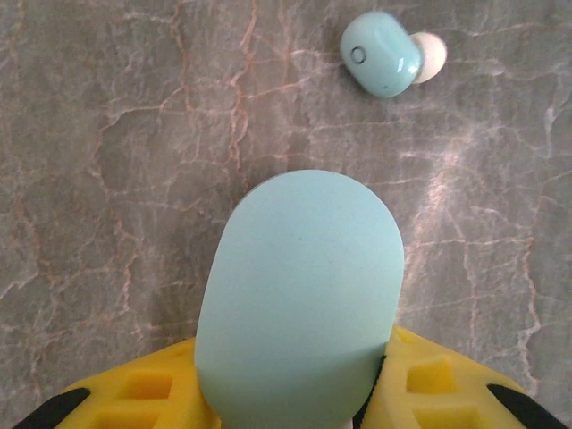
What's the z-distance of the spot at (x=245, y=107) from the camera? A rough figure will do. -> 9 cm.
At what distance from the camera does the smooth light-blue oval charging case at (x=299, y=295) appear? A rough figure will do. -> 7 cm.
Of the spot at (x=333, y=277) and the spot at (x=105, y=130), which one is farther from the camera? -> The spot at (x=105, y=130).
